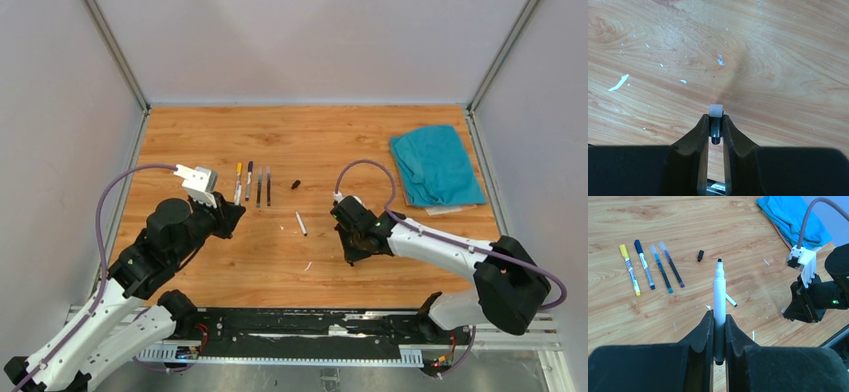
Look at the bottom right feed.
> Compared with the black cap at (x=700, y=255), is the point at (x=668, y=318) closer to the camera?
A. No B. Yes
B
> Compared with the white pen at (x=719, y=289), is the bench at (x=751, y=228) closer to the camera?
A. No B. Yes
A
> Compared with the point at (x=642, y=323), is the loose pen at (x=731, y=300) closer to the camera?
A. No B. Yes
A
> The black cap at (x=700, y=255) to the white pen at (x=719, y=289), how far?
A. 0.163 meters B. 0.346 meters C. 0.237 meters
B
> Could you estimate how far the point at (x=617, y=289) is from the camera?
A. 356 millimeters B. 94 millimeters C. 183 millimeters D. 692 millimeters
A
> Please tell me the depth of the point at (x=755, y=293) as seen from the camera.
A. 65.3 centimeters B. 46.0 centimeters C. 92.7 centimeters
B
